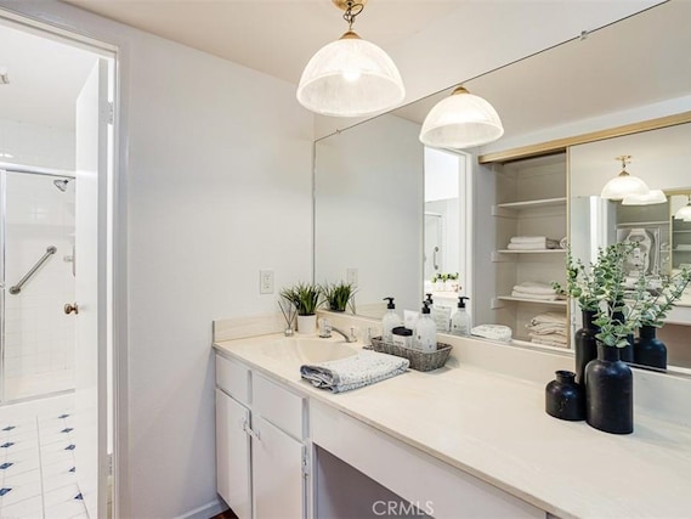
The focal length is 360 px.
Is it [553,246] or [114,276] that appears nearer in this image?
[553,246]

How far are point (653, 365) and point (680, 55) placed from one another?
0.83m

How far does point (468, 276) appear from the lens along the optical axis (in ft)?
4.70

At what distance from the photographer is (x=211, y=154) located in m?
1.71

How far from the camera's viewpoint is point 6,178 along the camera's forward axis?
113 inches

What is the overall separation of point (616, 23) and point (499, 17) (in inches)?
14.8

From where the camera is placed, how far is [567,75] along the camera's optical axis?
1.17m

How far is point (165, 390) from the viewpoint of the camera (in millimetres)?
1586

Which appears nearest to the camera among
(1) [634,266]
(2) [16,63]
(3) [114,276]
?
(1) [634,266]

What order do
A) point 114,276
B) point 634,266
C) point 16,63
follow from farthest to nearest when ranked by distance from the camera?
point 16,63
point 114,276
point 634,266

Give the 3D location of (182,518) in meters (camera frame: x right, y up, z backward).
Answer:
(-0.72, -1.14, -1.61)

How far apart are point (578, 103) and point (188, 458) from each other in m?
2.06

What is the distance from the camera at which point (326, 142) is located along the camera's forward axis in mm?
2060

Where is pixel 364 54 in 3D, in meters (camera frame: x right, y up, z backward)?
(0.06, 0.58, -1.03)

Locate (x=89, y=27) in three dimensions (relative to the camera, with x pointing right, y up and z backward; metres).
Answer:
(-0.98, 0.89, -1.41)

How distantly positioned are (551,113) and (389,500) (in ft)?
5.06

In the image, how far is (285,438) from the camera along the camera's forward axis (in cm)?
123

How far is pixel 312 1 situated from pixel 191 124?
740 mm

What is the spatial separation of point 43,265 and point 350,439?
336 cm

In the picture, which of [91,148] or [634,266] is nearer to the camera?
[634,266]

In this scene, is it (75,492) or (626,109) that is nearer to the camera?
(626,109)

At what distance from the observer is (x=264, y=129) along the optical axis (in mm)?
1890

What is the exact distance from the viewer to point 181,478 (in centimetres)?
161
